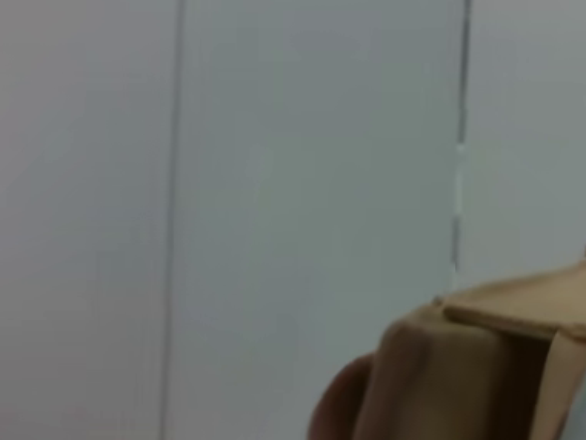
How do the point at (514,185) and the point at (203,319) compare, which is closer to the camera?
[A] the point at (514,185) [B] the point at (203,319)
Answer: B
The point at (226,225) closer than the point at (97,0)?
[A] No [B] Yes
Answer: A
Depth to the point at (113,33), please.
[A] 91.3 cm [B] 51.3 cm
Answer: B
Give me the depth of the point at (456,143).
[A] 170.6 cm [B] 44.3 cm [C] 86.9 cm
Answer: C
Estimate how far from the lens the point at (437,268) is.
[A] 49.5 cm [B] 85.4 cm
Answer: B
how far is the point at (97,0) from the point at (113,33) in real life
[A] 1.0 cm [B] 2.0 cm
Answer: B
